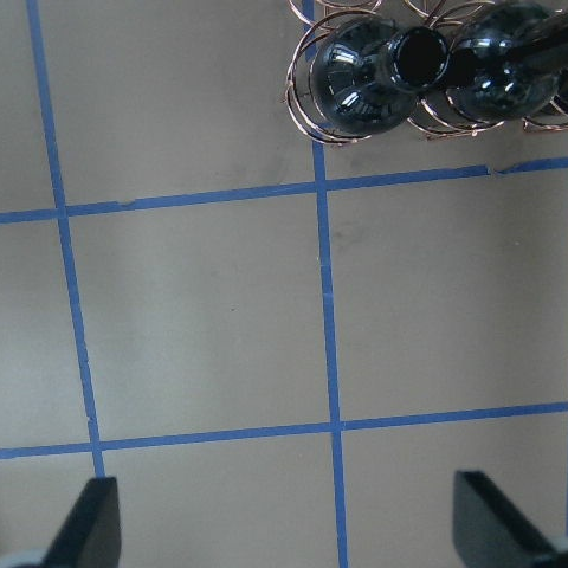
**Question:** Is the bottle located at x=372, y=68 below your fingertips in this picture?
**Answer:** No.

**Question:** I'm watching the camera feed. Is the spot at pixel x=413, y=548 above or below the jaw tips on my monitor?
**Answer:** The spot at pixel x=413, y=548 appears below the jaw tips in the image.

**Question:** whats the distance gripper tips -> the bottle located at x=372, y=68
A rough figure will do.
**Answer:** 24cm away.

